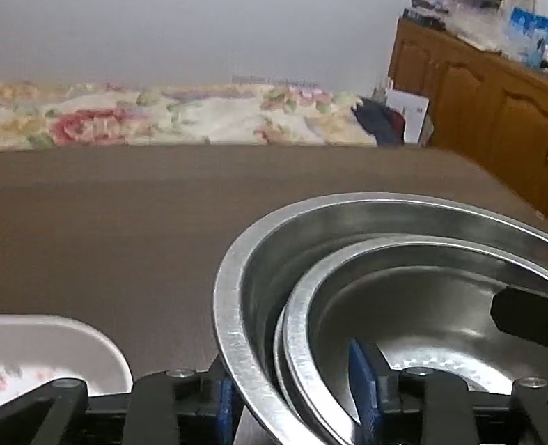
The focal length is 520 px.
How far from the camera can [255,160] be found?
1.536ft

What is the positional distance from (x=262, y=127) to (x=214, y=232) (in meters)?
0.978

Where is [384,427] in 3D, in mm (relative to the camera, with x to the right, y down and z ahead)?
(22, 42, 99)

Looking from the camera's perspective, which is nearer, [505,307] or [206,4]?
[505,307]

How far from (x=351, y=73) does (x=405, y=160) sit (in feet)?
6.431

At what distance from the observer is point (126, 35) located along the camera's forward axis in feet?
6.532

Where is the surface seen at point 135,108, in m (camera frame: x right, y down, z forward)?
(-0.363, -0.295, 1.299)

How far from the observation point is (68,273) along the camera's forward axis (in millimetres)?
290

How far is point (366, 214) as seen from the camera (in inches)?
8.41

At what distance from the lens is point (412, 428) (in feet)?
0.320

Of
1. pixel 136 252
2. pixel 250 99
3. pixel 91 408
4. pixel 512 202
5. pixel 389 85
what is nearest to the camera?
pixel 91 408

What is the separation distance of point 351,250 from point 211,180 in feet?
0.798

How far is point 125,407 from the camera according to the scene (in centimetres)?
9.4

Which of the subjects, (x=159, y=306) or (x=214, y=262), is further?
(x=214, y=262)

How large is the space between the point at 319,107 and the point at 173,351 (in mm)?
1307

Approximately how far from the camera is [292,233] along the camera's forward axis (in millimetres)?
191

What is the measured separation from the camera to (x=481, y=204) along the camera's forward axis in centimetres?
46.1
